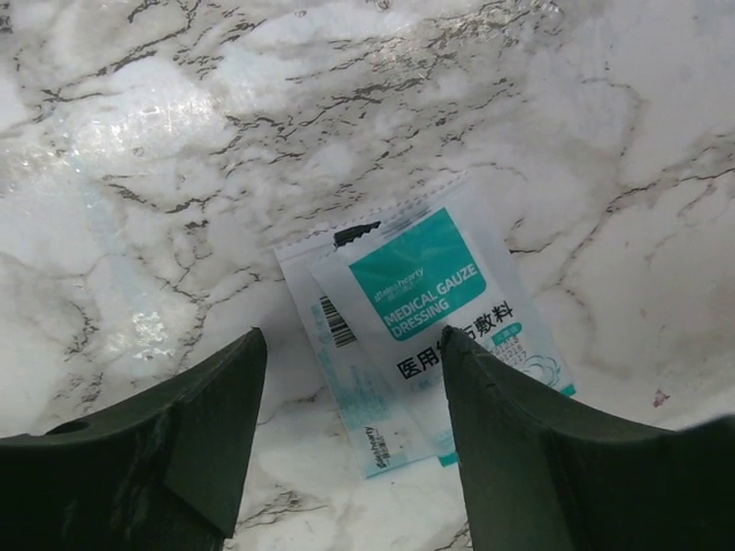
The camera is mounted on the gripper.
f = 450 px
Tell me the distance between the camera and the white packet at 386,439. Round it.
17 cm.

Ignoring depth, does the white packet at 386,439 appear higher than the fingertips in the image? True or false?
False.

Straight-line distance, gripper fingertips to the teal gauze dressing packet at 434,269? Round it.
4 cm.

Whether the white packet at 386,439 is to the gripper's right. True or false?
True.

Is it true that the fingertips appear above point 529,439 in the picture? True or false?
True.

